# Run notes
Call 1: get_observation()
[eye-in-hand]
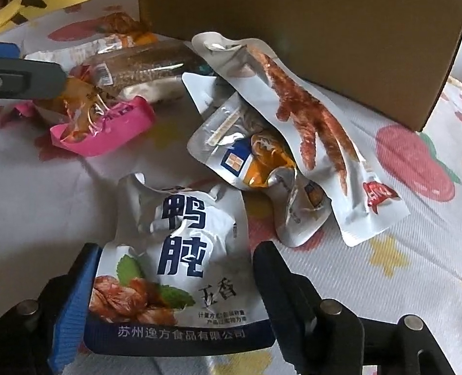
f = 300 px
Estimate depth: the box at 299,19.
8.3 inches
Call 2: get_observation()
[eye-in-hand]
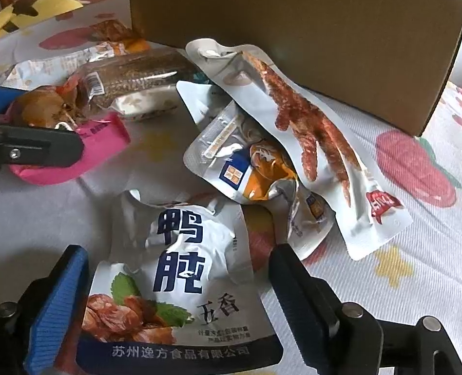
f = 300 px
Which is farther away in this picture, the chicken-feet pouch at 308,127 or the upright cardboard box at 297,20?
The upright cardboard box
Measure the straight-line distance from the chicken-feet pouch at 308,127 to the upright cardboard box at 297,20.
4.2 inches
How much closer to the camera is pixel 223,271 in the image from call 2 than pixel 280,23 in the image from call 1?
4.4 inches
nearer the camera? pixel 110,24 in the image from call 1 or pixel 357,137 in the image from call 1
Pixel 357,137 in the image from call 1
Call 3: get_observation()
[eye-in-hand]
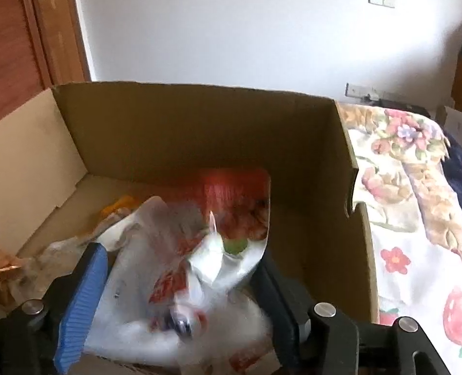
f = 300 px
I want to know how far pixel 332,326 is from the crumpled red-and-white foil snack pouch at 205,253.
2.1 inches
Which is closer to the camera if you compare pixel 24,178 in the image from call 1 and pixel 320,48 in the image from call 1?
Pixel 24,178 in the image from call 1
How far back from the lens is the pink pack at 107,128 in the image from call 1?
6.1 inches
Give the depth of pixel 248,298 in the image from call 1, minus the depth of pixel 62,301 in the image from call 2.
1.0 inches
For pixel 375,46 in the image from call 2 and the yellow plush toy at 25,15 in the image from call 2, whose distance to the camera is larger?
The yellow plush toy at 25,15 in the image from call 2
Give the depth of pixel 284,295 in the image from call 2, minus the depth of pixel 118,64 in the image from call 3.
-71.3 inches
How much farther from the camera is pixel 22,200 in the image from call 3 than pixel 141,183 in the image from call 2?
4.2 inches
